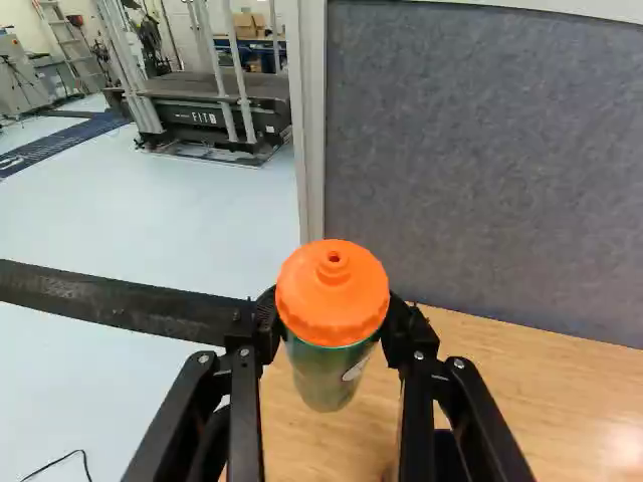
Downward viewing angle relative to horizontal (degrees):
41°
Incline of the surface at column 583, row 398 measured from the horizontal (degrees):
0°
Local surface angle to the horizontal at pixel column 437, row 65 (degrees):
86°
